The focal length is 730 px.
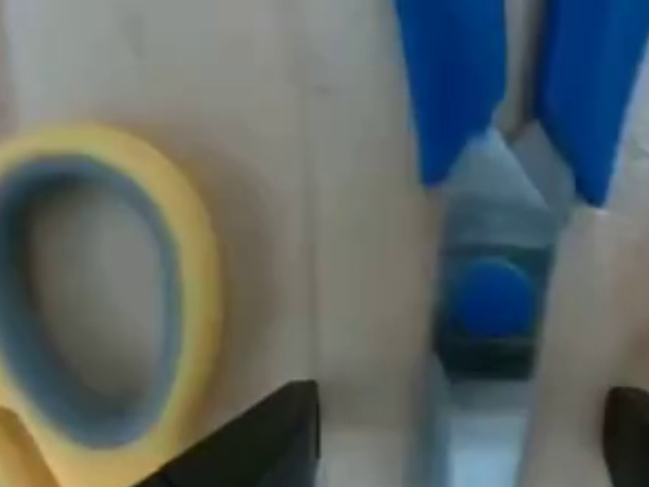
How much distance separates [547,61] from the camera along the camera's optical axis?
90 millimetres

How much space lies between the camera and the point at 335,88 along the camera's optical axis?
9.9cm

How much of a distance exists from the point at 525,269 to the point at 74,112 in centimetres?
6.6

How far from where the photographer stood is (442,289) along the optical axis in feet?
0.323

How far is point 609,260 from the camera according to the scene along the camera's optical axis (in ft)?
0.314

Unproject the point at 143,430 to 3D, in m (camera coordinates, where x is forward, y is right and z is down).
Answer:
(0.104, -0.025, 0.026)

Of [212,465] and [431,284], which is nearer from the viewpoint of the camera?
[212,465]

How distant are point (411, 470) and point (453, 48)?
60 mm

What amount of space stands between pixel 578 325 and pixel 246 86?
5.6cm

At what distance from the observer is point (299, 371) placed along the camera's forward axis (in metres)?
0.106

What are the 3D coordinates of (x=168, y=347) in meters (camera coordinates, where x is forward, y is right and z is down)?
(0.103, -0.021, 0.015)

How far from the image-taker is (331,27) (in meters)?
0.098

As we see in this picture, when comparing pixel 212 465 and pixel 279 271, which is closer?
pixel 212 465

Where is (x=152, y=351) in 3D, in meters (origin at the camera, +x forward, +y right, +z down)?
(0.109, -0.025, 0.016)

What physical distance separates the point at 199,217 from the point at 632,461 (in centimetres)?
6.6

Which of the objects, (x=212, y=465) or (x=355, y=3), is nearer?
(x=212, y=465)

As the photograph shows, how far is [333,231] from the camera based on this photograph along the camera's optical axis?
0.335ft

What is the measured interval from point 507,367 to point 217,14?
6.1 cm

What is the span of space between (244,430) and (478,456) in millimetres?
34

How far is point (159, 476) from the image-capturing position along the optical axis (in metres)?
0.075

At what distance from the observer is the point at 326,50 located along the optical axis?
0.323ft
